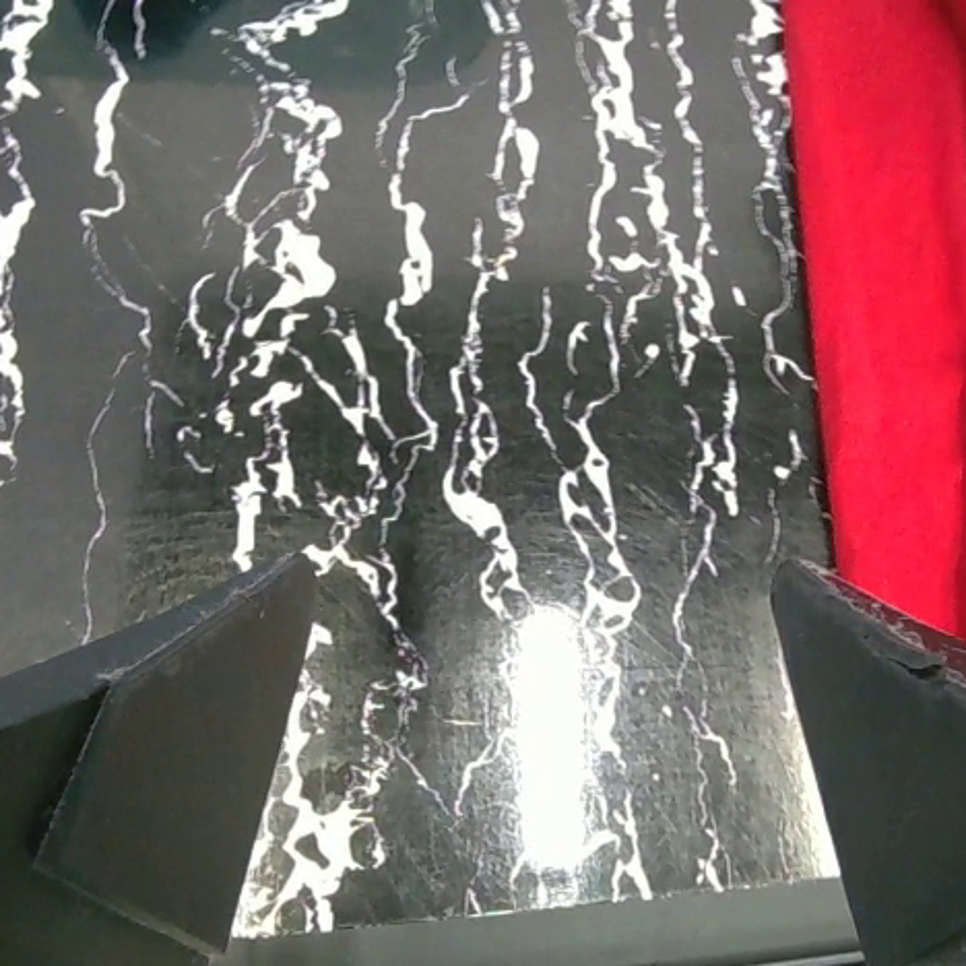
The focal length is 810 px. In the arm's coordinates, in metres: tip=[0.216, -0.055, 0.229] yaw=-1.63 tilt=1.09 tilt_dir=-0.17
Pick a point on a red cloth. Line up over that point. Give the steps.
Red cloth: pixel (952, 145)
Spot straight below the gripper: (441, 621)
Gap right in the image ≈ 0.275 m
Gap up in the image ≈ 0.273 m
Image right, in the arm's axes = (cos(yaw), sin(yaw)) = (cos(-1.63), sin(-1.63)) = (-0.059, -0.998)
Image up, in the arm's axes = (-sin(yaw), cos(yaw)) = (0.998, -0.059)
Move = gap right × image right + gap up × image up = 0.275 × (-0.059, -0.998) + 0.273 × (0.998, -0.059) = (0.256, -0.291) m
Goal = tip + move = (0.216, -0.055) + (0.256, -0.291) = (0.472, -0.346) m
Length of the move = √(0.256² + (-0.291)²) = 0.388 m
Lined up to begin with (within 0.02 m)? 0.388 ≥ 0.02, so no
